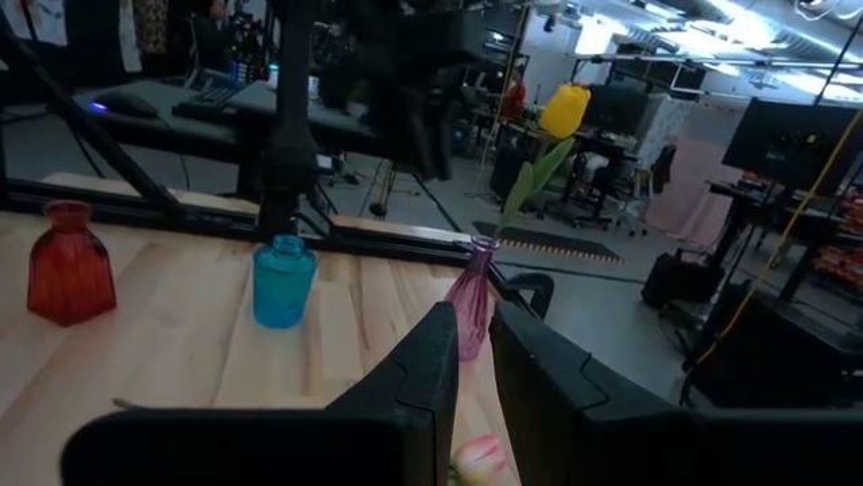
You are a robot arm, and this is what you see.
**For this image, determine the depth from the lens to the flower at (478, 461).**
38.4 cm

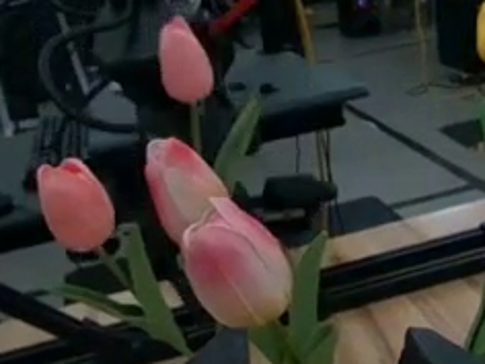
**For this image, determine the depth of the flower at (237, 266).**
20.8 cm

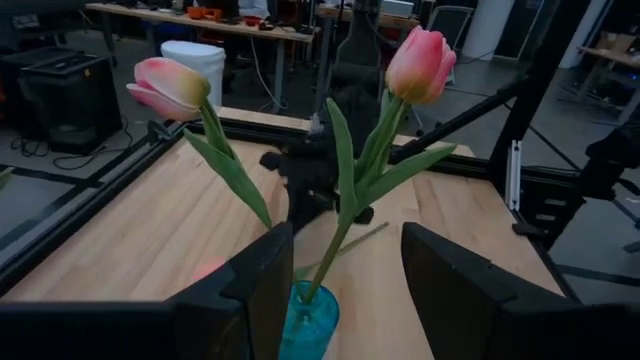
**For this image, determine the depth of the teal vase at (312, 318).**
31.1 cm

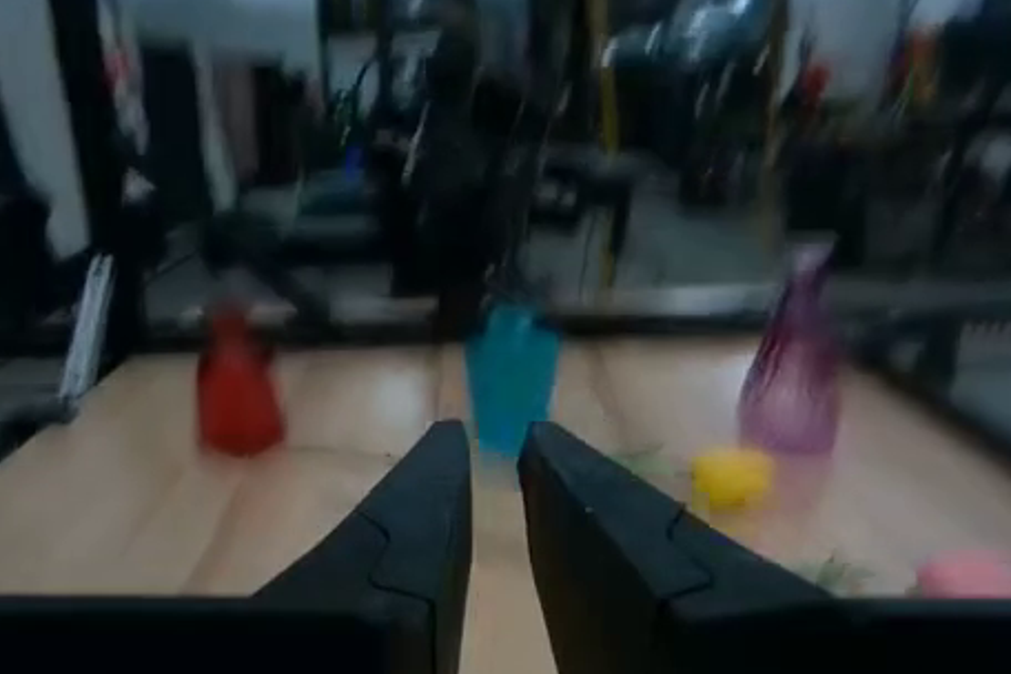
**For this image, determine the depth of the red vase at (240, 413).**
53.0 cm

